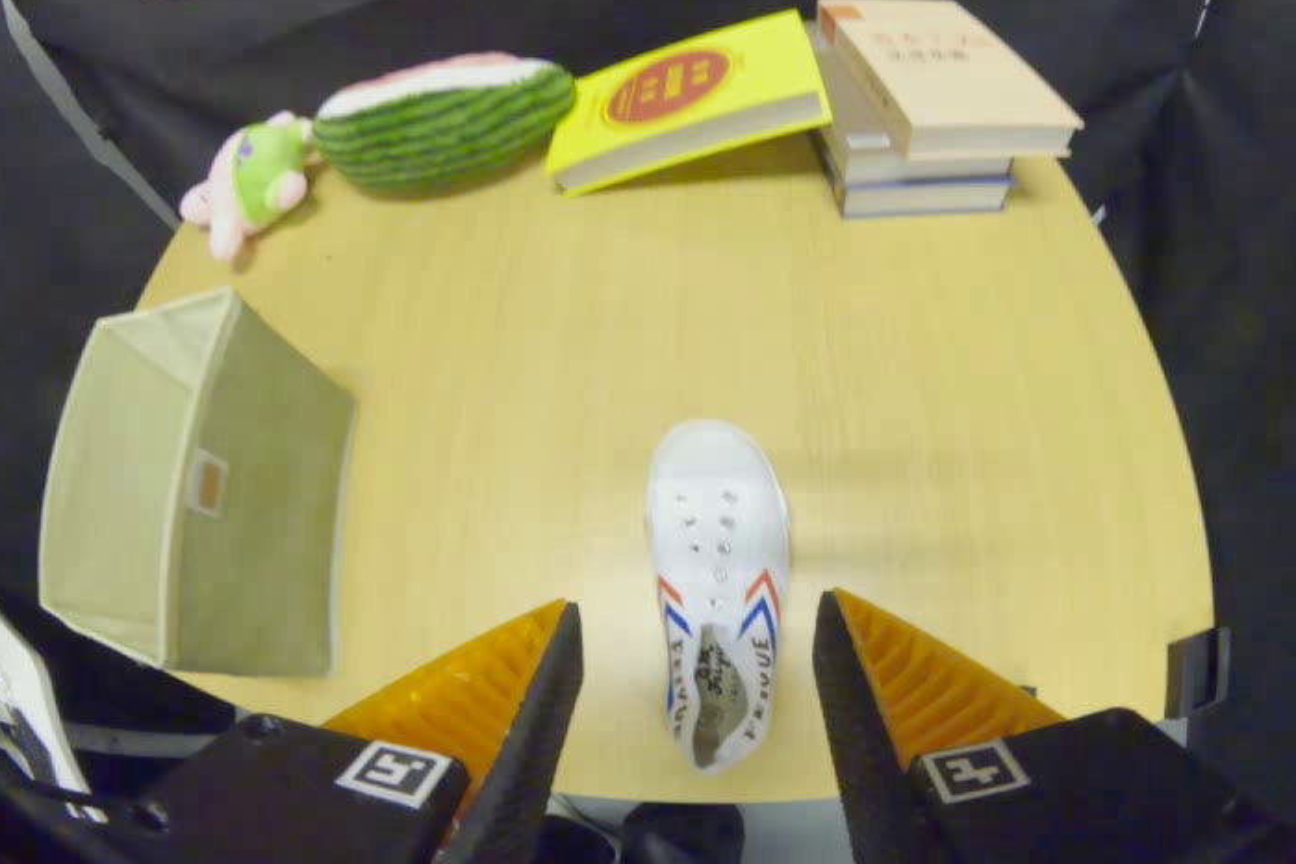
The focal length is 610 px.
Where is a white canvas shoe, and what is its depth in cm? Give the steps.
Position in the image: (718, 505)
Edge pixels: (659, 601), (785, 587)
Span in pixels = √((785 − 659)² + (601 − 587)²) = 127 px
Real span ≈ 6.9 cm
Distance from the camera = focal length × real span / span in pixels = 610 × 6.9 / 127 = 33.1 cm
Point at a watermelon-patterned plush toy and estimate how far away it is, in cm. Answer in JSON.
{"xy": [438, 121], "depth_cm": 48.6}
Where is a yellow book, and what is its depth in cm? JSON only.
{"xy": [711, 93], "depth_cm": 47.5}
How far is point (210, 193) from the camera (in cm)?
53.4
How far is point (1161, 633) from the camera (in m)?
0.304
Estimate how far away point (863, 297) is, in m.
0.477
